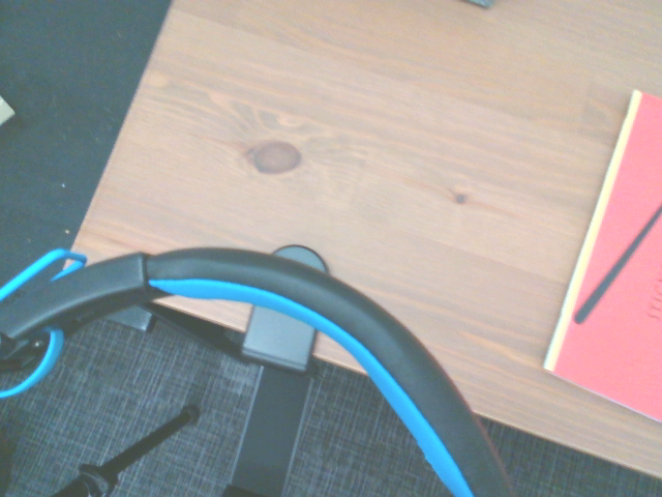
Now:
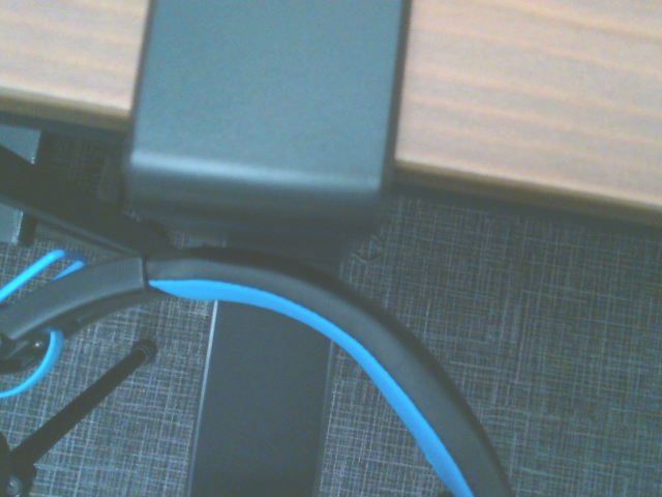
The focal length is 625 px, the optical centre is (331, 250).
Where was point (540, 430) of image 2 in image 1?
out of view
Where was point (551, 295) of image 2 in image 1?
hidden
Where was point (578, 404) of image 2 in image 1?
out of view
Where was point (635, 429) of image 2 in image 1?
out of view
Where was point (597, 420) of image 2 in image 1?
out of view
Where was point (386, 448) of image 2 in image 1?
out of view
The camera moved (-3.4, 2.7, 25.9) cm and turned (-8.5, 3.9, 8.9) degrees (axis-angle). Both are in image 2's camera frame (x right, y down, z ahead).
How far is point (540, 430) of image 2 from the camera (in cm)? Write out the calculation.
Match in image 1: out of view, so can't triangulate
Estimated depth ~ 83.6 cm
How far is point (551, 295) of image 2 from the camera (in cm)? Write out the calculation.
Match in image 1: hidden, so can't triangulate
Estimated depth ~ 84.6 cm
